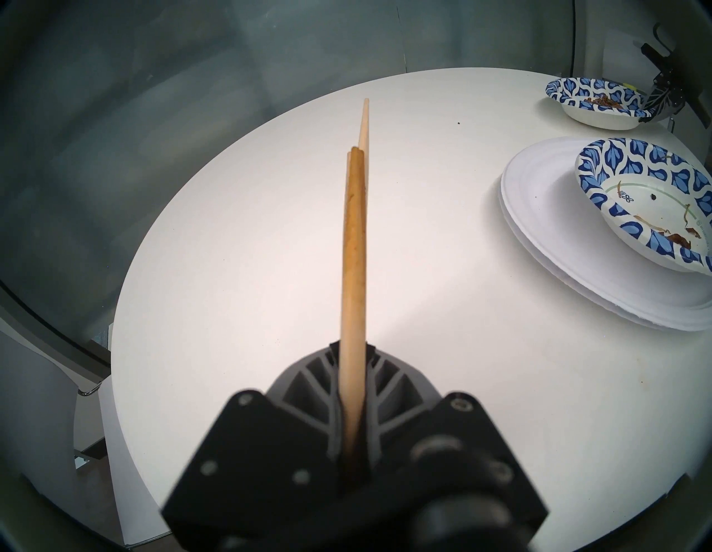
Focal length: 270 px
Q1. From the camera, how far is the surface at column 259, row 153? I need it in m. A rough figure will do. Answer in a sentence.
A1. From the lens, the surface at column 259, row 153 is about 0.49 metres away.

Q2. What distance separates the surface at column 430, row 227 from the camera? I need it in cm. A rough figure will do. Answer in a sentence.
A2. The surface at column 430, row 227 is at a depth of 27 centimetres.

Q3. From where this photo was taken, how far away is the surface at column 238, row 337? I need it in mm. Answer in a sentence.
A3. The range from the camera to the surface at column 238, row 337 is 235 millimetres.

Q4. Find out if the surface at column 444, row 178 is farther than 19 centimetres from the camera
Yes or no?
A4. Yes

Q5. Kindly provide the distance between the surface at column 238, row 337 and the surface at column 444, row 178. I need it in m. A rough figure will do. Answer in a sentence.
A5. The real-world distance between the surface at column 238, row 337 and the surface at column 444, row 178 is approximately 0.28 metres.

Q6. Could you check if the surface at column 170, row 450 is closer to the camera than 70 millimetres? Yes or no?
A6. No

